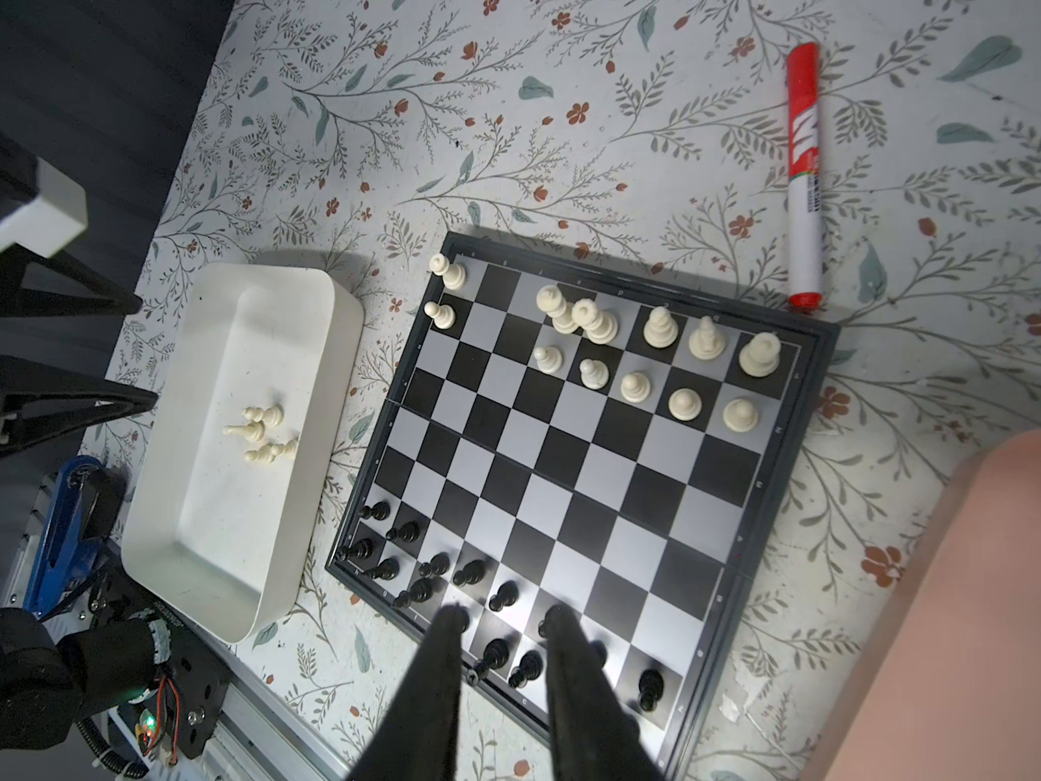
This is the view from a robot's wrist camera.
[request] Listing the black chessmen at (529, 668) and the cream-white pawn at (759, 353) by position from left to right, someone accidentally reversed the order. Which ended up first, the black chessmen or the cream-white pawn?
[reply] The cream-white pawn
[request] If the image is rotated 180 degrees, which side of the black chessmen does the cream-white pawn end up on: left or right?
[reply] Left
[request] Turn the image a quarter turn anticlockwise: which of the cream-white pawn or the black chessmen is then nearer the left-hand edge?
[reply] The cream-white pawn
[request] Ranked by vertical place in the image, with rank 1 nearest the top edge, which of the cream-white pawn or the black chessmen has the higher-numbered rank?
[reply] The black chessmen
[request] If one sentence says the white tray at (221, 516) is not left of centre and another says the white tray at (221, 516) is not right of centre, which sentence is wrong, the second or the first?
[reply] The first
